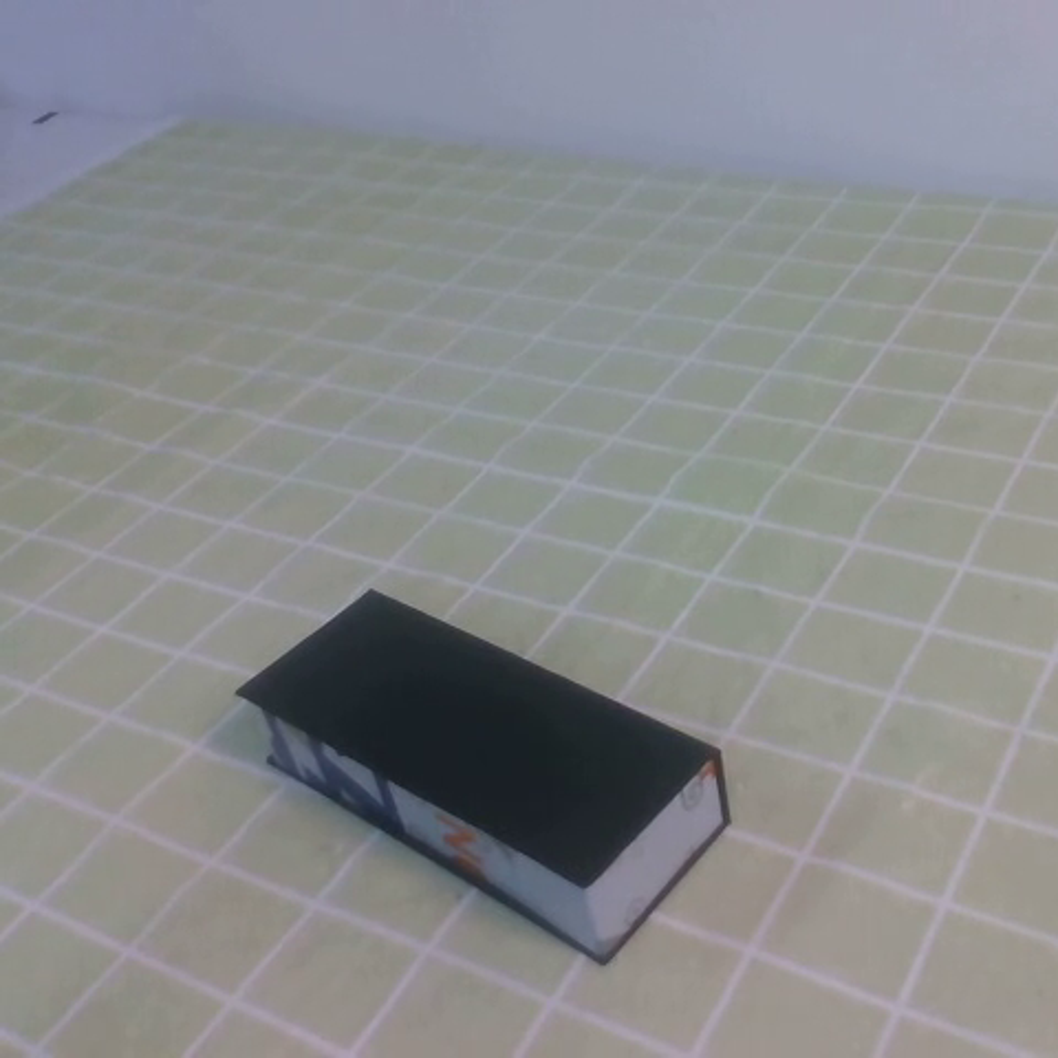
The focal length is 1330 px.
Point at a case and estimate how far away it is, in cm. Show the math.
Location: (486, 761)
Edges: (426, 852), (538, 665)
Apparent size = √((538 - 426)² + (852 - 665)²) = 218 px
Physical size ≈ 7.0 cm
Distance from the camera = focal length × physical size / apparent size = 1330 × 7.0 / 218 = 42.7 cm
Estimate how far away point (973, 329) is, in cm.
69.2
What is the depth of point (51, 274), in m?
0.896
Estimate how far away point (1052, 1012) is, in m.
0.384
